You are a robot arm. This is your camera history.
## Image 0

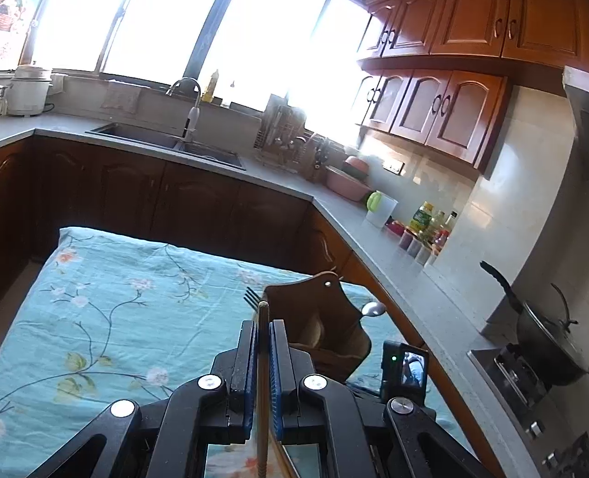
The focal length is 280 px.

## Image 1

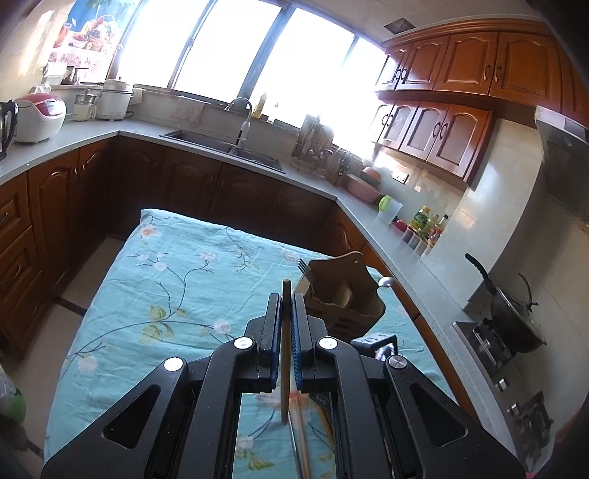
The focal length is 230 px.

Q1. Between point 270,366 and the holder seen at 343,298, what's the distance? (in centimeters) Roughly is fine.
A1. 30

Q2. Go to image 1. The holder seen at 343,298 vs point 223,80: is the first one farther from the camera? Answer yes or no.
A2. No

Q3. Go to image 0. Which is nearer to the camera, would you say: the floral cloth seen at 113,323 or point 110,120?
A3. floral cloth seen at 113,323

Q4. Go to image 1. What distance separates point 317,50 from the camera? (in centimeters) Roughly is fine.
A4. 142

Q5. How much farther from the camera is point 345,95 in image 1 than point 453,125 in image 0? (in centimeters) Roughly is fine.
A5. 68

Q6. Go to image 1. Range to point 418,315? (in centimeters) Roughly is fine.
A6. 61

